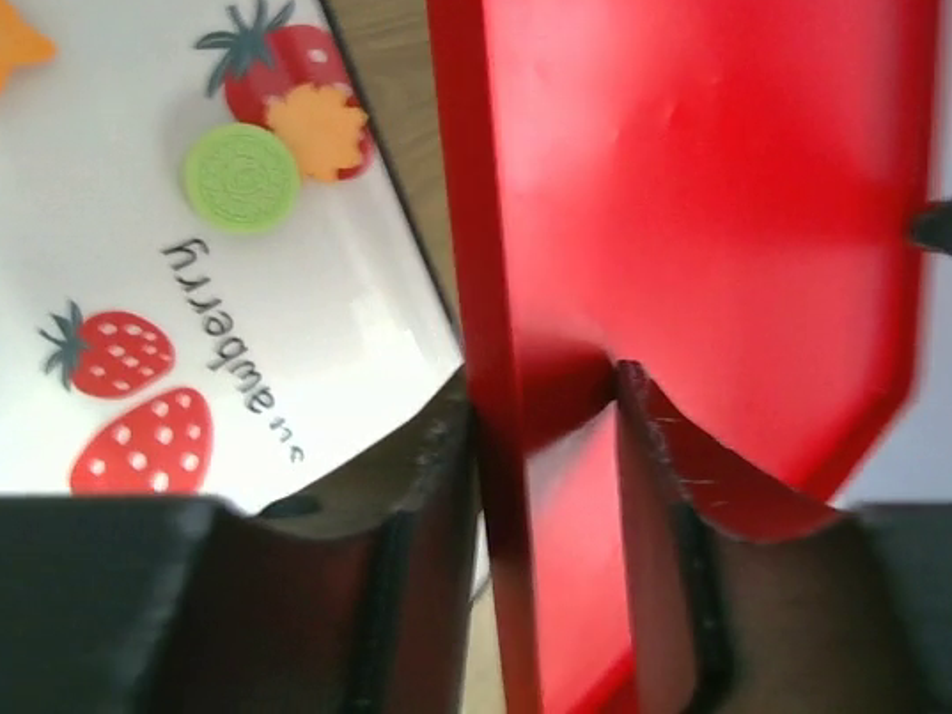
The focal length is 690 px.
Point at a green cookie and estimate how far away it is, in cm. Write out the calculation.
Pixel: (241, 178)
Edges: (200, 138), (281, 219)
Size in pixels = √((281 - 200)² + (219 - 138)²) = 115 px
Actual size ≈ 4.4 cm
Depth = focal length × actual size / size in pixels = 690 × 4.4 / 115 = 26.4 cm
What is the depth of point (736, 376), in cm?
20.4
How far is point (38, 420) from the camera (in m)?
0.234
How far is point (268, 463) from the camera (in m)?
0.298
